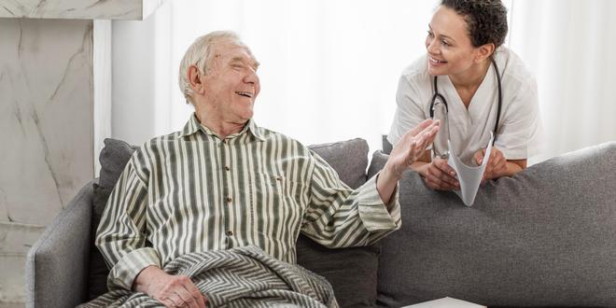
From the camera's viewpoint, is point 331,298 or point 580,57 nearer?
point 331,298

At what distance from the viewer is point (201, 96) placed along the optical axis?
7.88ft

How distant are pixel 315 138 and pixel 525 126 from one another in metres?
1.01

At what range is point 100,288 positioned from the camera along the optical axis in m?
2.34

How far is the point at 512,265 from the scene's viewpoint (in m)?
2.47

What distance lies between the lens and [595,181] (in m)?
2.53

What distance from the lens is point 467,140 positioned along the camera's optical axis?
2613 mm

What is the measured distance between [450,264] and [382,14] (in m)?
1.15

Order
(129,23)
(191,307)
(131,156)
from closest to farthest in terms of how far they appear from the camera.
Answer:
(191,307)
(131,156)
(129,23)

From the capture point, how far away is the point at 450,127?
260cm

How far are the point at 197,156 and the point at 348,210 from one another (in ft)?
1.31

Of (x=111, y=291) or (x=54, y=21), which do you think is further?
(x=54, y=21)

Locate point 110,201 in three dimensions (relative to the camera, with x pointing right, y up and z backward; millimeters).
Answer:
(-484, -116, -2342)

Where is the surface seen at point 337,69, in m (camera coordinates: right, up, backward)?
(0.10, 0.30, -3.36)

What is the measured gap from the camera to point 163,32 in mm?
3270

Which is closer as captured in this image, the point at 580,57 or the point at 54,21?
the point at 54,21

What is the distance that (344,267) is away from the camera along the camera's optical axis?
7.88 ft

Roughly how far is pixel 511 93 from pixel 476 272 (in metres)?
0.48

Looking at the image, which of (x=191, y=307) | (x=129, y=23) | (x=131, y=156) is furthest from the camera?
(x=129, y=23)

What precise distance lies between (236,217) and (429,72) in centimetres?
64

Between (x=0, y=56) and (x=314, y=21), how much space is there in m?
1.09

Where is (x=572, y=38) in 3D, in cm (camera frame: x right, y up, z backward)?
(94, 41, -338)

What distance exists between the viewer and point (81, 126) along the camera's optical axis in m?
2.78
